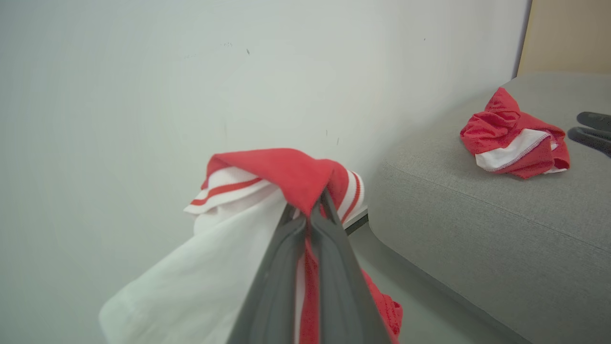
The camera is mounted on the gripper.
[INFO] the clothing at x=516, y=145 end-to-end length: 15.3 centimetres.
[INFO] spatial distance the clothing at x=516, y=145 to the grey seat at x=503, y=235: 15.2 centimetres.
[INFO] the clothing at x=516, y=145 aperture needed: 10.7 centimetres.
